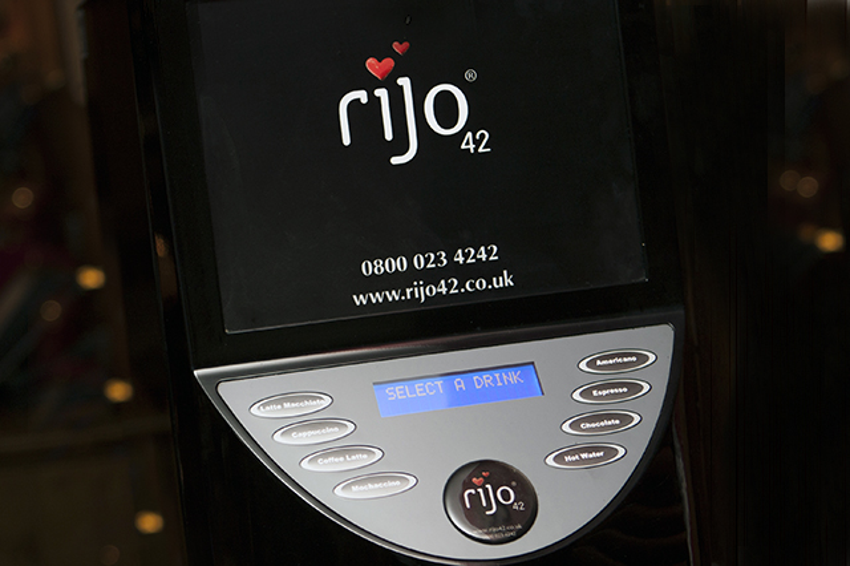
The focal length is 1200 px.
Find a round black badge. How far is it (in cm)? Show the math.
Pixel: (490, 501)
Endpoints: (446, 485), (535, 517)
Span in pixels = sqrt((535 - 446)**2 + (517 - 485)**2) = 95 px
True span ~ 3.8 cm
Depth = focal length * true span / span in pixels = 1200 * 3.8 / 95 = 48.0 cm
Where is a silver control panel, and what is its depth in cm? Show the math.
Pixel: (460, 436)
Endpoints: (249, 444), (655, 428)
Span in pixels = sqrt((655 - 249)**2 + (444 - 428)**2) = 406 px
True span ~ 16.6 cm
Depth = focal length * true span / span in pixels = 1200 * 16.6 / 406 = 49.1 cm
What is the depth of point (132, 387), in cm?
52.2
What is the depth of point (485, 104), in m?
0.496
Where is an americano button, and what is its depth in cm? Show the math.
Pixel: (618, 362)
Endpoints: (579, 366), (656, 356)
Span in pixels = sqrt((656 - 579)**2 + (366 - 356)**2) = 78 px
True span ~ 3.2 cm
Depth = focal length * true span / span in pixels = 1200 * 3.2 / 78 = 49.2 cm
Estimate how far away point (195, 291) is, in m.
0.486
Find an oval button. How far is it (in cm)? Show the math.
Pixel: (375, 485)
Endpoints: (334, 492), (416, 480)
Span in pixels = sqrt((416 - 334)**2 + (492 - 480)**2) = 83 px
True span ~ 3.4 cm
Depth = focal length * true span / span in pixels = 1200 * 3.4 / 83 = 49.2 cm
